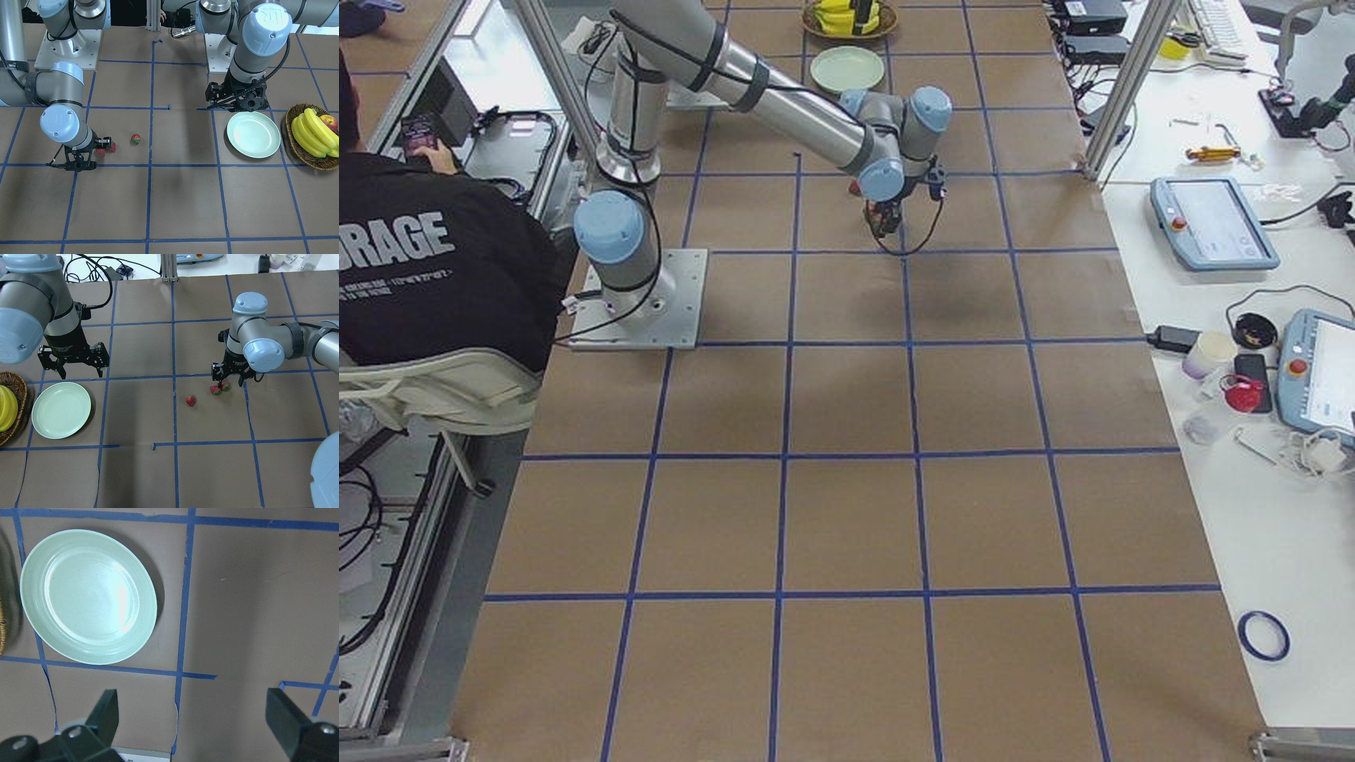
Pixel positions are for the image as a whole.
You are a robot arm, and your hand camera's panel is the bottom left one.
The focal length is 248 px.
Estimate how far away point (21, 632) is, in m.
0.411
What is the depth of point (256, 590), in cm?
34.8
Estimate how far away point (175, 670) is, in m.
0.416
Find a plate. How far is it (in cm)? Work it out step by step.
Location: (89, 596)
Opposite edges: (36, 545), (140, 648)
Size in pixels = √((140 - 36)² + (648 - 545)²) = 146 px
Physical size ≈ 19.7 cm
Distance = focal length · physical size / size in pixels = 248 · 19.7 / 146 = 33.5 cm
